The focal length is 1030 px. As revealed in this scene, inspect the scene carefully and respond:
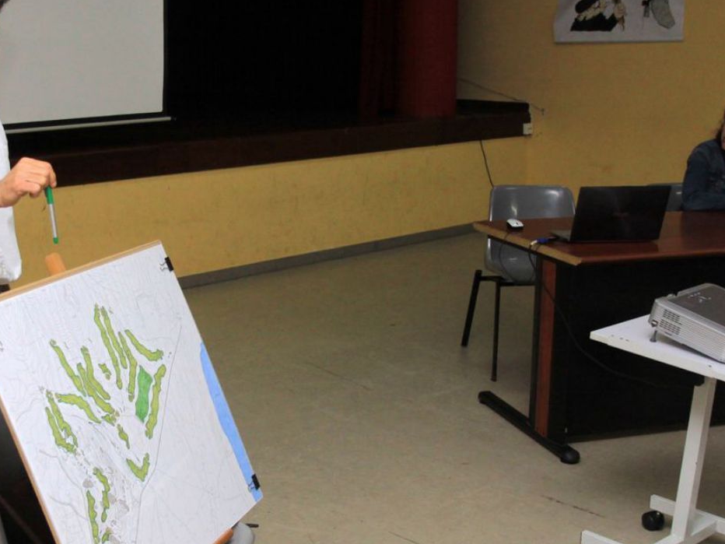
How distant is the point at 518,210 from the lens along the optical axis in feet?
14.5

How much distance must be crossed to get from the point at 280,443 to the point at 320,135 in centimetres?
285

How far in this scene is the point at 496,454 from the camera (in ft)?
11.3

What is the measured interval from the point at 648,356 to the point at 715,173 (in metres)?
1.82

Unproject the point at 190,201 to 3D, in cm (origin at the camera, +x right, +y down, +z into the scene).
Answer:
(-91, -38, 543)

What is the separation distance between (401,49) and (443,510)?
4.29 metres

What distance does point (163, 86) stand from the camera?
536 centimetres

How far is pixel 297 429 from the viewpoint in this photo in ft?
11.8

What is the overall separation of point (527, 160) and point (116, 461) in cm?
571

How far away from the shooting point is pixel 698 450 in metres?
2.69

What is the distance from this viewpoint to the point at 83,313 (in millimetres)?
1828

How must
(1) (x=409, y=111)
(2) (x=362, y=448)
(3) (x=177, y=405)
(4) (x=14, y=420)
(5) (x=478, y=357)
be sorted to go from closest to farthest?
(4) (x=14, y=420) → (3) (x=177, y=405) → (2) (x=362, y=448) → (5) (x=478, y=357) → (1) (x=409, y=111)

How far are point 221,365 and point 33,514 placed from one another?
88.5 inches

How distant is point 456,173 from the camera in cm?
677

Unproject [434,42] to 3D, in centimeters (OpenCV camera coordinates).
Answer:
(45, -146, 666)

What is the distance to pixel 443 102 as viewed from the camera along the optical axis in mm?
6747

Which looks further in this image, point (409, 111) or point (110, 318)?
point (409, 111)

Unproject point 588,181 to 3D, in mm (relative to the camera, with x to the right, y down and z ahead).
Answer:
(1477, -593, 6962)

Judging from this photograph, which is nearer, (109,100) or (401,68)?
(109,100)

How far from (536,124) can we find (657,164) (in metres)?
0.92

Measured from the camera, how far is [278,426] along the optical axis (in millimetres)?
3626

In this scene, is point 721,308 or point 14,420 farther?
point 721,308

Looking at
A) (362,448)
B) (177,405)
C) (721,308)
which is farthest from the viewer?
(362,448)
